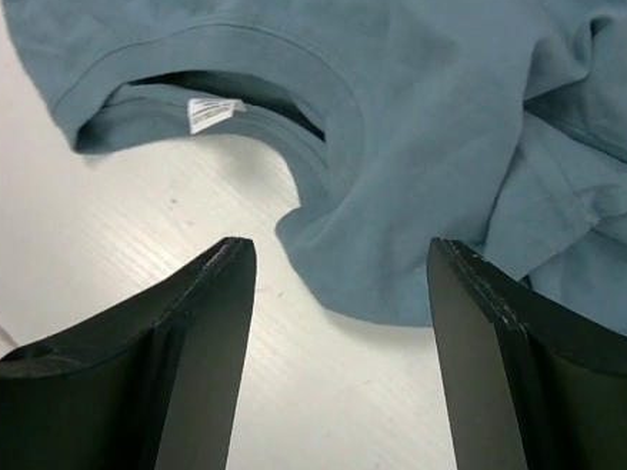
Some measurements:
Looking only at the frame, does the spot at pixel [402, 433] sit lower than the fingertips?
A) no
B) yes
B
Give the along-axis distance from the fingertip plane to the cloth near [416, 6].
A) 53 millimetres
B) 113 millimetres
B
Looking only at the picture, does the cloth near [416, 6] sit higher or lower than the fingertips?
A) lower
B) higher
B
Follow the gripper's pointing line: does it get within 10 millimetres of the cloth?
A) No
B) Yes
A
